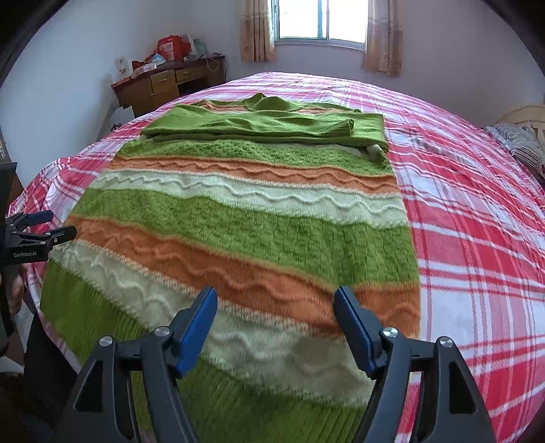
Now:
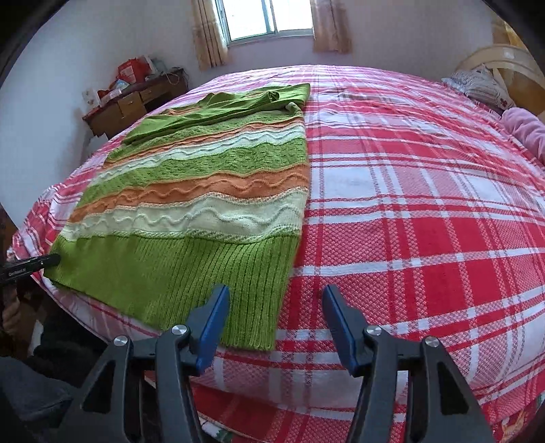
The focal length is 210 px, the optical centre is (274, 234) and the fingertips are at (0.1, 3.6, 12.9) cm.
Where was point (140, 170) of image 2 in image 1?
[158, 196]
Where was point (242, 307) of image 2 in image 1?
out of view
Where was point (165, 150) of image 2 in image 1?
[198, 170]
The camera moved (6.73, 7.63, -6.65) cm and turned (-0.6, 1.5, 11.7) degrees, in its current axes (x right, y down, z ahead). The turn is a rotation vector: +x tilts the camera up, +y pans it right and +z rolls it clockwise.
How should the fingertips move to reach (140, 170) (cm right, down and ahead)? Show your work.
Match in image 1: (158, 196)
Lens distortion: too large to triangulate
Depth by eye ≈ 24.3 cm
Right of the camera ≈ -19.0 cm
Down from the camera ≈ -9.2 cm
From the fingertips = (right, down, depth) − fingertips = (-19.0, -9.2, 24.3) − (0.1, 3.6, 12.9) = (-19.1, -12.8, 11.4) cm
Between the fingers? no
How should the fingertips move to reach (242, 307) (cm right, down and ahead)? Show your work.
Match in image 1: out of view, so can't triangulate
Depth by eye ≈ 11.6 cm
Right of the camera ≈ -1.8 cm
Down from the camera ≈ 4.2 cm
From the fingertips = (right, down, depth) − fingertips = (-1.8, 4.2, 11.6) − (0.1, 3.6, 12.9) = (-1.9, 0.6, -1.3) cm
Between the fingers? yes
